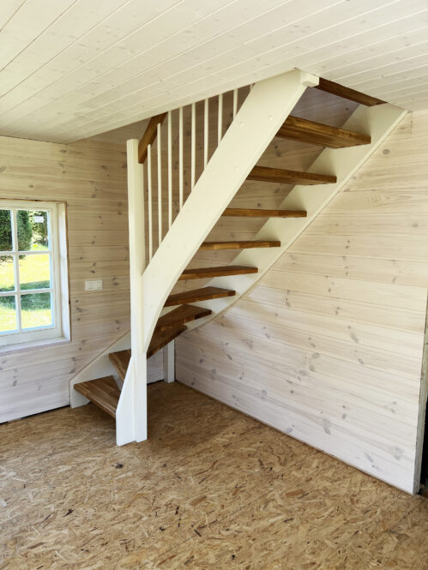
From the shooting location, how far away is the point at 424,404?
2432mm

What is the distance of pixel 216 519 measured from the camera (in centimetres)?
231

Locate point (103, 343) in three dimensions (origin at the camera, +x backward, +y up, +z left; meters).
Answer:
(-3.81, -0.52, 0.99)

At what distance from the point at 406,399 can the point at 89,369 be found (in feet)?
8.35

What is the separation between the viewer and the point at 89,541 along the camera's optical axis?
2.15 meters

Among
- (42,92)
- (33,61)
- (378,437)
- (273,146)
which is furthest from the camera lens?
(273,146)

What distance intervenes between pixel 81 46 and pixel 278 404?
104 inches

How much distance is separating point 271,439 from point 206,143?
7.04ft

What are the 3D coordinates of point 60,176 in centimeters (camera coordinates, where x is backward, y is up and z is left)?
(-342, 87, 123)

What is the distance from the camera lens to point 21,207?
336 centimetres

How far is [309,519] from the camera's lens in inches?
91.3

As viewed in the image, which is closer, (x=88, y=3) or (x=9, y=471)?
(x=88, y=3)

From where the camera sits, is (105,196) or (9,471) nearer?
(9,471)

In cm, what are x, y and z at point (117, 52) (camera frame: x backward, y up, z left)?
(-163, 89, 37)

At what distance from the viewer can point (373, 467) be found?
8.73 feet

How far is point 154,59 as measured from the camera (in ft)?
5.52

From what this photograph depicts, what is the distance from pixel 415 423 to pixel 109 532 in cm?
177

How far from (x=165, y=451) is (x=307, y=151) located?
2288 mm

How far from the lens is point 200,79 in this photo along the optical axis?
1908 mm

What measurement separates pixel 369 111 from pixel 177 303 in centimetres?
167

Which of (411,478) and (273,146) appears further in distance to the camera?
(273,146)

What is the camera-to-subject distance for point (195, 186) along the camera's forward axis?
2.37 meters

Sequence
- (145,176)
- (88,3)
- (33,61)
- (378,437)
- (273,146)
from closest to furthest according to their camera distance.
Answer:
(88,3) → (33,61) → (378,437) → (273,146) → (145,176)
